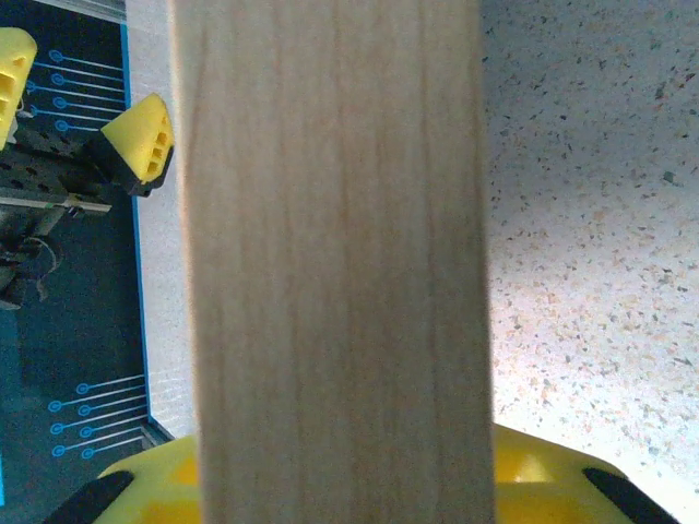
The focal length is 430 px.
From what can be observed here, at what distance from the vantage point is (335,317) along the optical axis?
50 millimetres

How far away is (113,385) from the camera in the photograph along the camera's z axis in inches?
29.21

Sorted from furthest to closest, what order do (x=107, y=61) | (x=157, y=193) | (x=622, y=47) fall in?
(x=107, y=61) > (x=157, y=193) > (x=622, y=47)

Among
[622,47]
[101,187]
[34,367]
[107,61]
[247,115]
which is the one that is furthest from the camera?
[107,61]

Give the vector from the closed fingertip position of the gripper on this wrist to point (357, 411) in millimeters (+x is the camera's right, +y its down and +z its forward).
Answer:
(-1, -17, -42)

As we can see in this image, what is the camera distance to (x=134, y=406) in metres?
0.76

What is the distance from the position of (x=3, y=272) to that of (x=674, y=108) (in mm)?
401

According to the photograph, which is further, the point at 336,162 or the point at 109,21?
the point at 109,21

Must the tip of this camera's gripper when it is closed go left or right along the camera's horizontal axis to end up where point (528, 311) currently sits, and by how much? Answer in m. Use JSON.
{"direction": "right", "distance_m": 0.082}

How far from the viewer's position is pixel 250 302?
0.153 ft

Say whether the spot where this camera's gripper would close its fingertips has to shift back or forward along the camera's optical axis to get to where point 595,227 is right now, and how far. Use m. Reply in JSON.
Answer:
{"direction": "forward", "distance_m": 0.083}

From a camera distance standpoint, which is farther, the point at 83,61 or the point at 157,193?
the point at 83,61

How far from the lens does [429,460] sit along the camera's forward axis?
2.08 inches

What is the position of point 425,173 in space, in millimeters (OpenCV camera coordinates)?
(9, -11, 52)

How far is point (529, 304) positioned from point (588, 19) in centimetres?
12.3

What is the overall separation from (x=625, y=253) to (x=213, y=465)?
6.93 inches

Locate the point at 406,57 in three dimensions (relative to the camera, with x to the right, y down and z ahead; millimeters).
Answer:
(7, -25, 50)

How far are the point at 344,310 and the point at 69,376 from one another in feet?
2.69

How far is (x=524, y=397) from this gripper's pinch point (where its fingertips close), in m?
0.14

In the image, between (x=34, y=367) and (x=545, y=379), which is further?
(x=34, y=367)

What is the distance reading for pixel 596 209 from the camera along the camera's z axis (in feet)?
0.58

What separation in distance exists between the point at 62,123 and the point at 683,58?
808mm

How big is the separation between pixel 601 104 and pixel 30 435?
84.9cm

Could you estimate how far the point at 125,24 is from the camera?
0.72 metres

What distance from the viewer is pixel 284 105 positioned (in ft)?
0.15

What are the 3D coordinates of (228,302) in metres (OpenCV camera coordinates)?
(-0.013, 0.004, 0.046)

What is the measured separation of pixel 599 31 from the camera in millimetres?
171
